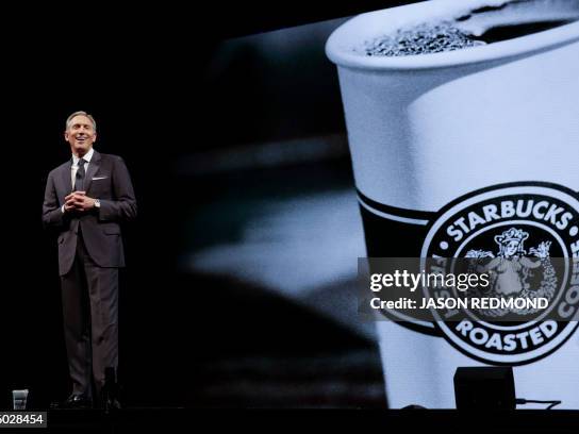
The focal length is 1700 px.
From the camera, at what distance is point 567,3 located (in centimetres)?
582

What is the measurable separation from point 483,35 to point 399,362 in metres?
1.20

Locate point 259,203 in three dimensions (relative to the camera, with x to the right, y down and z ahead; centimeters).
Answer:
(-12, -5, 683)

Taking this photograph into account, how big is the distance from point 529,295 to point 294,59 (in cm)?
153

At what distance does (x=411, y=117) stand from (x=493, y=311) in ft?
2.66

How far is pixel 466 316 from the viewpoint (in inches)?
236

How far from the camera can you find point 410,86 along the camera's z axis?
544 centimetres

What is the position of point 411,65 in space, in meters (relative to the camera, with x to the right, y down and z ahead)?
(0.38, -0.48, 5.36)

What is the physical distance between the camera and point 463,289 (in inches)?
237

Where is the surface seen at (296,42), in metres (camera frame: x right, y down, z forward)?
(0.03, -0.70, 6.77)

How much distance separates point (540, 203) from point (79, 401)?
178cm

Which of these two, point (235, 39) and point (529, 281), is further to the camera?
point (235, 39)

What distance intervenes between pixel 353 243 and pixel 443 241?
49 cm

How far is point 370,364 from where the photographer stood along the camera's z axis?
6369 millimetres

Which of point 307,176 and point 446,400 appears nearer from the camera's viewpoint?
point 446,400

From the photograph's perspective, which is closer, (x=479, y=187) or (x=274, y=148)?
(x=479, y=187)

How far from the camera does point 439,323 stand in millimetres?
6032

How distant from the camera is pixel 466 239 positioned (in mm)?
5993

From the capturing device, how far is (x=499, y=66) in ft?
17.7

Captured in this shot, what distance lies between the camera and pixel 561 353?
5718mm

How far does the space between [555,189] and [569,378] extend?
2.07ft
